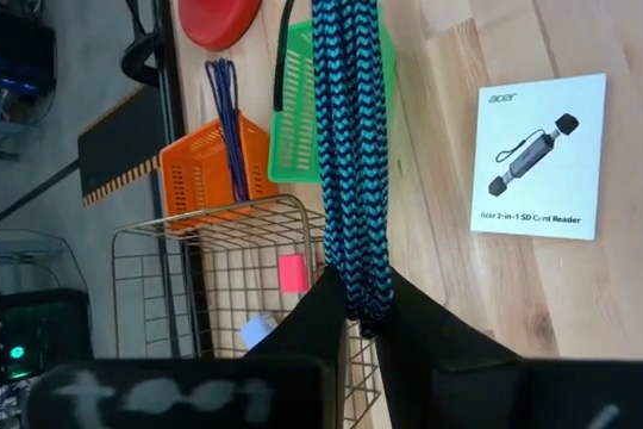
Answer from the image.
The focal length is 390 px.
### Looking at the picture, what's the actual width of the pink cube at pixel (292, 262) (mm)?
31 mm

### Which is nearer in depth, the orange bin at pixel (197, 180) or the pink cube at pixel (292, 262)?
the pink cube

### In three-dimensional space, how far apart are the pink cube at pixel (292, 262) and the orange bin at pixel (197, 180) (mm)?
213 mm

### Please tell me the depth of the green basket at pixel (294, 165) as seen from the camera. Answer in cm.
40 cm

